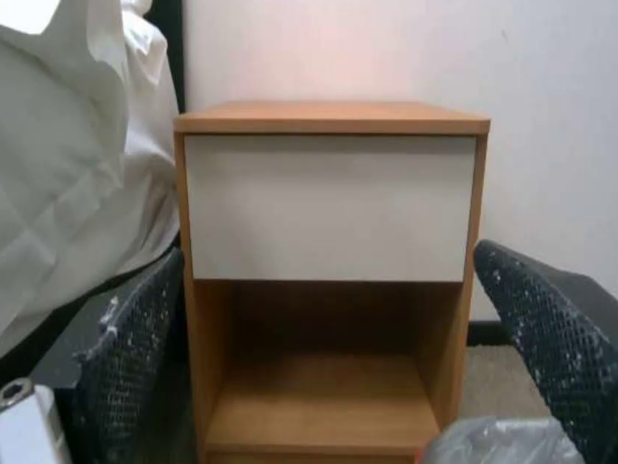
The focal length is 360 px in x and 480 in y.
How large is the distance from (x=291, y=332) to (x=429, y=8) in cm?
58.4

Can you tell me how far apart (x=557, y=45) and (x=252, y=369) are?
79.0 centimetres

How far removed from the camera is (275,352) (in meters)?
0.758

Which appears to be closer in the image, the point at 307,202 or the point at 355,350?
the point at 307,202

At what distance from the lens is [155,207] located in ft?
1.766

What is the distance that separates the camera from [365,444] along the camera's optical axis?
576 millimetres

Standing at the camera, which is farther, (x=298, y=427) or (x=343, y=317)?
(x=343, y=317)

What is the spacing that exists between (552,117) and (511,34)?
16.5cm

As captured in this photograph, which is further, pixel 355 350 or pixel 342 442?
pixel 355 350

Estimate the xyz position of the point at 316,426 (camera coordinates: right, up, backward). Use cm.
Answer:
(1.2, -24.3, -60.6)

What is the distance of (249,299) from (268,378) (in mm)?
191

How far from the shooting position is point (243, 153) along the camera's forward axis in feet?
1.499

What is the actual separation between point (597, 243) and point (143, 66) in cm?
98.2

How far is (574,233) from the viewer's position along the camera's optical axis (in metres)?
0.836

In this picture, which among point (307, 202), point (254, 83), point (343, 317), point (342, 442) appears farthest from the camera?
point (343, 317)

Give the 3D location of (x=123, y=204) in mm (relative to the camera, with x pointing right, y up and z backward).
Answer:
(-231, 25, -441)

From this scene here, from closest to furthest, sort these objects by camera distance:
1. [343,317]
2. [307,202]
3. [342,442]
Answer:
1. [307,202]
2. [342,442]
3. [343,317]

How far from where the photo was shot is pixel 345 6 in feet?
2.350

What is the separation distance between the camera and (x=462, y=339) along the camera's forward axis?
1.711 feet

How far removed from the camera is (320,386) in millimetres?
677

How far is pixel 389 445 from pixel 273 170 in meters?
0.373

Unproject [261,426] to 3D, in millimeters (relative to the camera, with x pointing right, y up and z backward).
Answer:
(-80, -243, -602)

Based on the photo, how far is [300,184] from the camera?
18.35 inches
